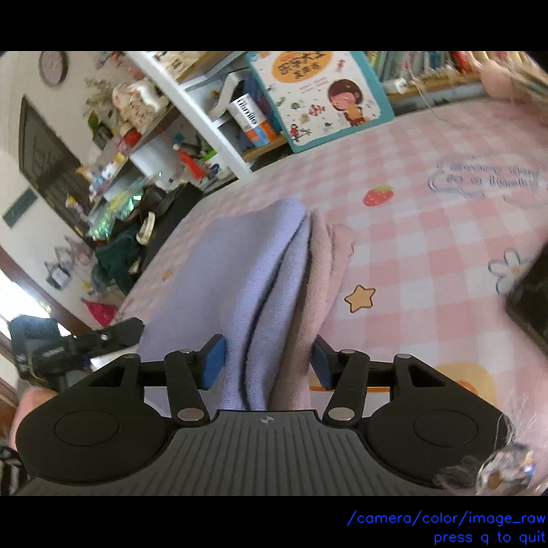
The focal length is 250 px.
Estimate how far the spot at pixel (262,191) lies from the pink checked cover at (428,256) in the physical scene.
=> 0.371 meters
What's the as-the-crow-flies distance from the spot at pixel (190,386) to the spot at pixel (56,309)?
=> 2.788 meters
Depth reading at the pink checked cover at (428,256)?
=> 0.173 meters
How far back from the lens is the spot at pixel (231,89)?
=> 0.492 meters
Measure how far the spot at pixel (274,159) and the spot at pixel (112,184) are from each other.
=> 0.882 meters
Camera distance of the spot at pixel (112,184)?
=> 1.025 meters
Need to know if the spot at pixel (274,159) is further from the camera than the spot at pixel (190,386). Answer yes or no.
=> yes
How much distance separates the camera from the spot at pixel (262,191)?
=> 0.482 meters
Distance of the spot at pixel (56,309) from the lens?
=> 1.913 meters
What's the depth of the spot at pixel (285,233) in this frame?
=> 0.188 meters
